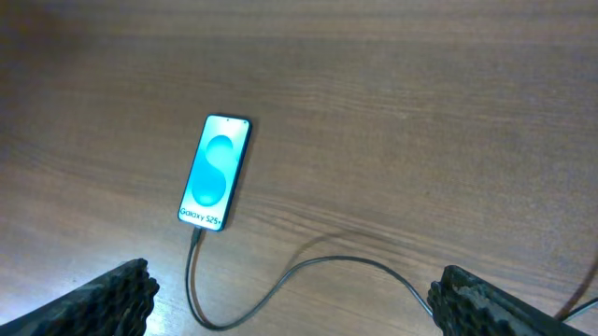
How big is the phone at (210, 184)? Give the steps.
Actual size: about 15.8 cm
Endpoints: (199, 225), (230, 116)
Apparent size = sqrt((230 - 199)^2 + (225 - 116)^2) = 113 px
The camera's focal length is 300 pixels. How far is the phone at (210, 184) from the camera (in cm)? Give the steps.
Distance = focal length * actual size / apparent size = 300 * 15.8 / 113 = 41.9 cm
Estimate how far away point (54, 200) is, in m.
0.52
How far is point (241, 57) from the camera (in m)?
0.47
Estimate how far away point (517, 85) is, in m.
0.34
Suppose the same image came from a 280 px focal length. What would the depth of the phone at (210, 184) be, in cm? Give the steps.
Distance = focal length * actual size / apparent size = 280 * 15.8 / 113 = 39.2 cm
